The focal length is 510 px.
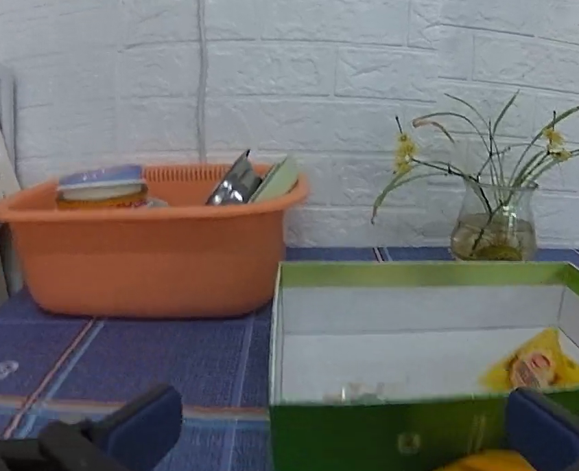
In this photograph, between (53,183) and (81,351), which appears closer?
(81,351)

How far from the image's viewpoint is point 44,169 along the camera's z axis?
27.14 inches

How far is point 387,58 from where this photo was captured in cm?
64.2

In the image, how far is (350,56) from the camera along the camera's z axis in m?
0.643

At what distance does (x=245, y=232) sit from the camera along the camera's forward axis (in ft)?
1.455

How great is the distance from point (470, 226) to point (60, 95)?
583 mm

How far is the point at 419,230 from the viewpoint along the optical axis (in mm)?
706

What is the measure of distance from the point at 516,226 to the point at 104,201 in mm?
468

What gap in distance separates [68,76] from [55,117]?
60mm

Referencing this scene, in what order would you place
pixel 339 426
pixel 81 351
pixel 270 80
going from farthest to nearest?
1. pixel 270 80
2. pixel 81 351
3. pixel 339 426

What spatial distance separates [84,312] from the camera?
48.2 centimetres

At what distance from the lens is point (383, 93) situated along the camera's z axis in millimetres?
655

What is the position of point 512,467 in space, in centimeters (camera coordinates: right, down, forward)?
(10.5, 11.2, 21.1)

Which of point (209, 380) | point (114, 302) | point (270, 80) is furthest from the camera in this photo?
point (270, 80)

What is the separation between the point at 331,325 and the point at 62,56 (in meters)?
0.530

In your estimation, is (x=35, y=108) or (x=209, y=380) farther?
(x=35, y=108)

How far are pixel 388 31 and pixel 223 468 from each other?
0.563m

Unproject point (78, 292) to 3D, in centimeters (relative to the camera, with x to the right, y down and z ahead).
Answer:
(-20.7, 5.3, 46.8)

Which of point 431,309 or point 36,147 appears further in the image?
point 36,147

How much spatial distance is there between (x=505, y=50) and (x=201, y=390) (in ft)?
1.912

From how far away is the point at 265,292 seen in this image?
19.22 inches

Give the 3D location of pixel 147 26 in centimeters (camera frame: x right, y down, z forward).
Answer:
(-19.8, -28.2, 63.5)

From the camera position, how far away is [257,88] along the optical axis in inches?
25.89
